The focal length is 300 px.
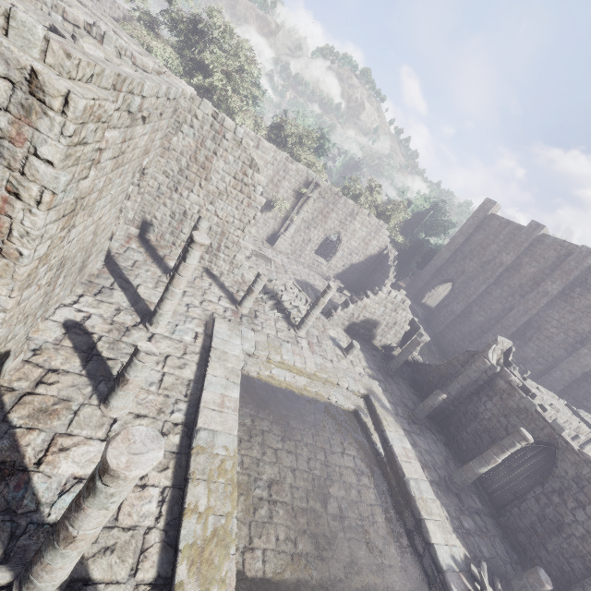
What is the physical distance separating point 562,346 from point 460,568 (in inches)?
808

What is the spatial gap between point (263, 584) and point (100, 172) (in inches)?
410

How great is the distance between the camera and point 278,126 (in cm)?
2566

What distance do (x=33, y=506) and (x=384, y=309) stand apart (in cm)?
1823

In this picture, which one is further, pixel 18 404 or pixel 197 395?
pixel 197 395

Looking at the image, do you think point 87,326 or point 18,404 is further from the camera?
point 87,326

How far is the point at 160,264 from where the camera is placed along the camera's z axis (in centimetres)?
1394

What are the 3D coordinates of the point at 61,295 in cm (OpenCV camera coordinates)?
(-706, -1, 891)

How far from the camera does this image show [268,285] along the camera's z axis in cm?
1788

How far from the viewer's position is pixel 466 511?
40.4 ft

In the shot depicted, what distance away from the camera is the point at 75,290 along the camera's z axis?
10.0 metres

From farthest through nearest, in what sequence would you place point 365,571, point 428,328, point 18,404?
point 428,328
point 365,571
point 18,404

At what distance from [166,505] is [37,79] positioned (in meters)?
7.91

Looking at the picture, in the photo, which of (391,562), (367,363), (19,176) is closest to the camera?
(19,176)

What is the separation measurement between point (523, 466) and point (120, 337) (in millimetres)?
17626

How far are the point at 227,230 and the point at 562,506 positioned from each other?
61.5ft

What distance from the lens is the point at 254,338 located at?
1301cm

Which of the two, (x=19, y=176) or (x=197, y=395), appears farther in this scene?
(x=197, y=395)

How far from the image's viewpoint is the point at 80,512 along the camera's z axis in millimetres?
3494

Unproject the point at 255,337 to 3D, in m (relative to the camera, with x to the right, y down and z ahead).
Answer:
(-1.77, 1.86, 13.05)

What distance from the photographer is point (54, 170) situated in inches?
170

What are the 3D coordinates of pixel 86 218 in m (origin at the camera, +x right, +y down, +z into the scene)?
(-5.54, -2.04, 7.82)

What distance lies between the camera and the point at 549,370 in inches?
894
